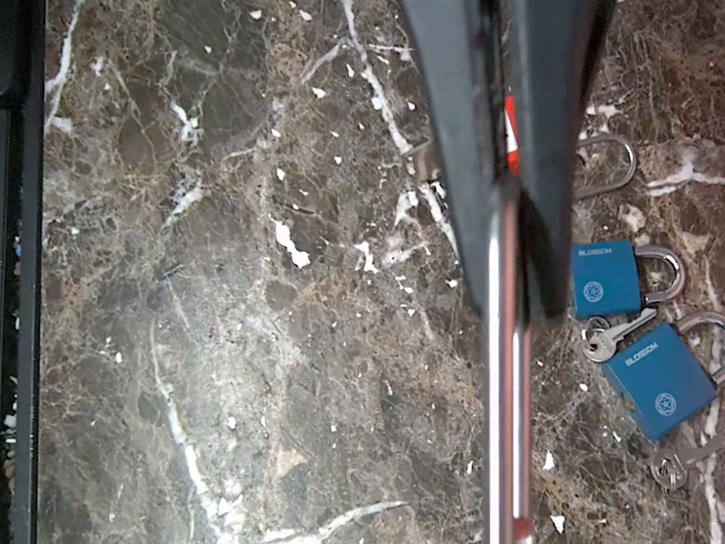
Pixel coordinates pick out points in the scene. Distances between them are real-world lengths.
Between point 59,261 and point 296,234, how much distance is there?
0.434ft

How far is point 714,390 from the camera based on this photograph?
254 mm

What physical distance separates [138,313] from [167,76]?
143 mm

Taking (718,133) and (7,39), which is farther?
(7,39)

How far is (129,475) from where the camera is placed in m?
0.319

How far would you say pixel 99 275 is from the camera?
14.42 inches

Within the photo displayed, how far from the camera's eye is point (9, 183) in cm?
40.1

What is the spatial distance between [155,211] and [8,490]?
6.11 inches

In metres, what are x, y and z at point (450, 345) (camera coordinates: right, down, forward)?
(0.048, 0.038, 0.308)

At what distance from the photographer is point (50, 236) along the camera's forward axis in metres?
0.382

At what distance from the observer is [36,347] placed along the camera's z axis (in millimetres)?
361

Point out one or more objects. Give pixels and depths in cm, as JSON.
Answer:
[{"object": "small silver key", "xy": [613, 338], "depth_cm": 28.6}]

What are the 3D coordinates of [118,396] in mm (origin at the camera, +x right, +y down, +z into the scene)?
(-123, 64, 336)

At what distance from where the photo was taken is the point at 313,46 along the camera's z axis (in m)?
0.397

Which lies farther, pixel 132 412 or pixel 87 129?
pixel 87 129

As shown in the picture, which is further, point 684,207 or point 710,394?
point 684,207

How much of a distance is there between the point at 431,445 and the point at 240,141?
20.5cm

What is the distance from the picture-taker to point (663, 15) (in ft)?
1.170
